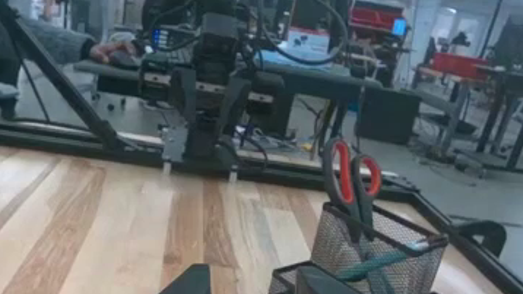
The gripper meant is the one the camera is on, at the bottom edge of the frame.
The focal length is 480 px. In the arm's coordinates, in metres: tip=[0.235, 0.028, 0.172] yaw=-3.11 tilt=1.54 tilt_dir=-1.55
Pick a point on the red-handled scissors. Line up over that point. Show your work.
Red-handled scissors: pixel (351, 193)
Spot straight below the gripper: below the picture
Gap right in the picture ≈ 0.135 m
Gap up in the picture ≈ 0.306 m
Picture right, in the arm's axes = (cos(yaw), sin(yaw)) = (cos(-3.11), sin(-3.11)) = (-1.000, -0.032)
Picture up, in the arm's axes = (-sin(yaw), cos(yaw)) = (0.032, -1.000)
Move = gap right × picture right + gap up × picture up = 0.135 × (-1.000, -0.032) + 0.306 × (0.032, -1.000) = (-0.125, -0.310) m
Goal = tip + move = (0.235, 0.028) + (-0.125, -0.310) = (0.110, -0.282) m
Distance to move = √((-0.125)² + (-0.310)²) = 0.334 m
Lined up to begin with (within 0.02 m)? 0.334 ≥ 0.02, so no
